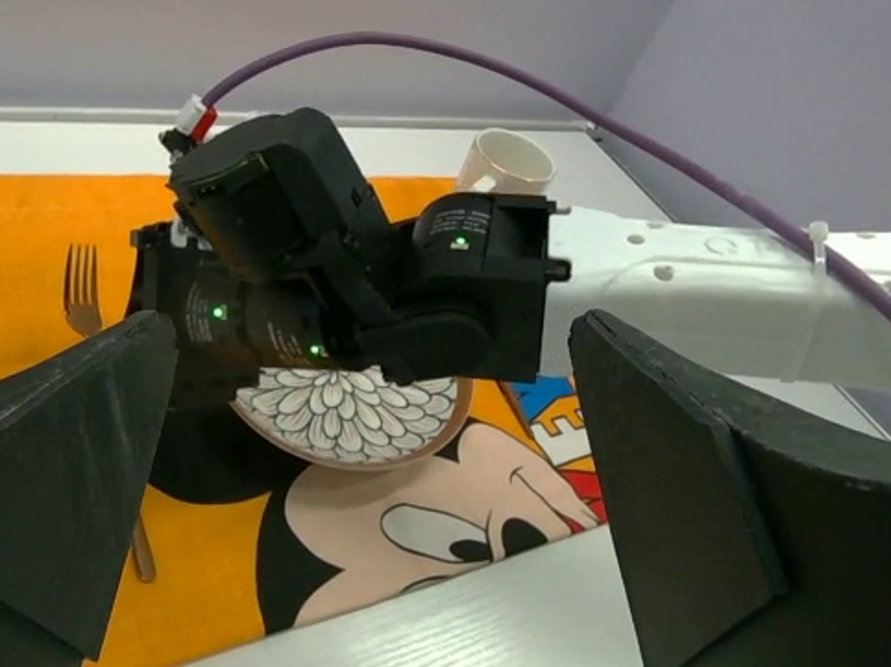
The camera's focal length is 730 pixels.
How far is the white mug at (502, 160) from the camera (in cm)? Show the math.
Real size ~ 8.8 cm
Edge pixels: (466, 158), (553, 164)
Size in pixels = sqrt((553 - 466)**2 + (164 - 158)**2) = 87 px
Distance = focal length * real size / size in pixels = 730 * 8.8 / 87 = 73.8 cm
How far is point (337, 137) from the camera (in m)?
0.31
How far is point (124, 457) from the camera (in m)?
0.12
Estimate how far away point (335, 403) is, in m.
0.53
